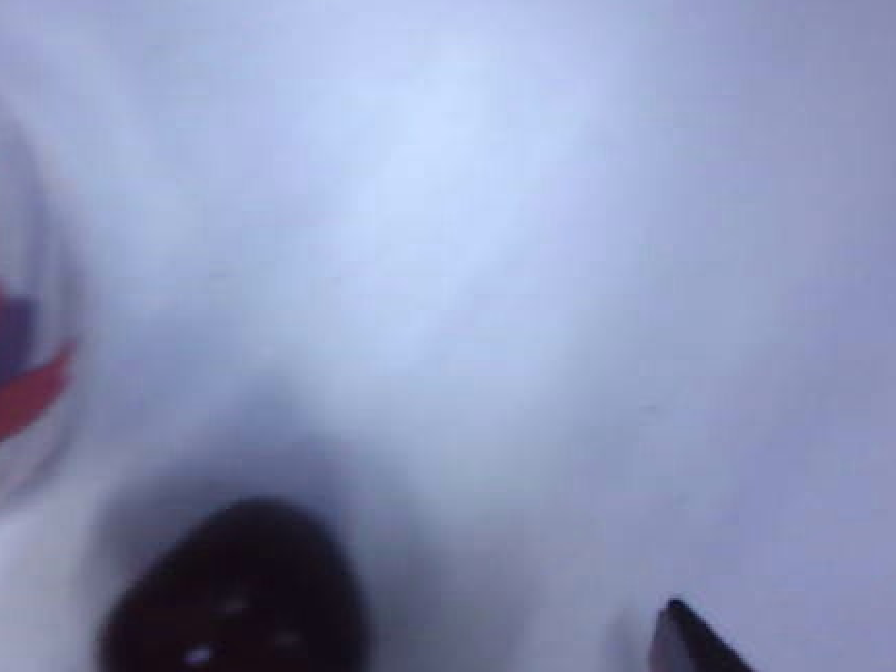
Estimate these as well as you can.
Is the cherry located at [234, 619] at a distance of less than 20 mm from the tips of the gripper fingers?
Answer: yes
